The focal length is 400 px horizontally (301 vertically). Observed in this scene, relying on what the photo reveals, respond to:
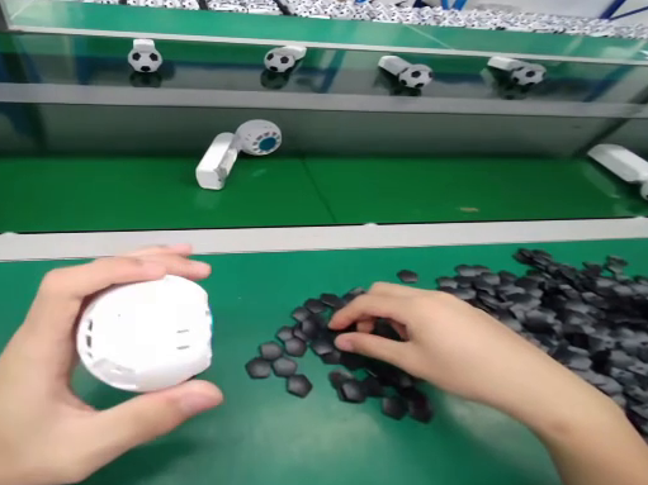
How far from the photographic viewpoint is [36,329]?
5.76 inches

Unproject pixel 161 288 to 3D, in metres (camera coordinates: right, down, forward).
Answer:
(-0.072, 0.028, 0.170)

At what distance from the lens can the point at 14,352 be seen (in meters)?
0.150

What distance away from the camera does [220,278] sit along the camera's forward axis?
38.4cm

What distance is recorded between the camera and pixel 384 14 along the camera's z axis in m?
2.054

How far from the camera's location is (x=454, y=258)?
1.591ft

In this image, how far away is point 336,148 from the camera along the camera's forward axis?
605 mm

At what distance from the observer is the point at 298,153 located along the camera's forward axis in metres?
0.572

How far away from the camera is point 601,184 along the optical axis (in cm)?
73.1

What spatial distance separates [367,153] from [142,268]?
513 millimetres

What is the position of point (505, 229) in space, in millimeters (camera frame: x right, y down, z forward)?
(213, -26, 552)

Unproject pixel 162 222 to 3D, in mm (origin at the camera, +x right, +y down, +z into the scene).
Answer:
(-183, -27, 423)

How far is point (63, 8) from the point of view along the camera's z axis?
1.780 meters
